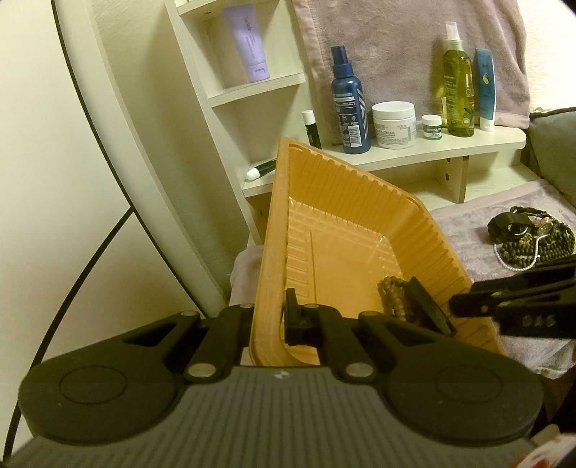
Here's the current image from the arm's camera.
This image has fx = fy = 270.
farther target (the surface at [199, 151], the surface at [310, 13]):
the surface at [199, 151]
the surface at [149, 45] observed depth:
29.6 cm
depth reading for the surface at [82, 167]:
30.3 cm
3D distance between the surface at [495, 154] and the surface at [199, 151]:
55.1 cm
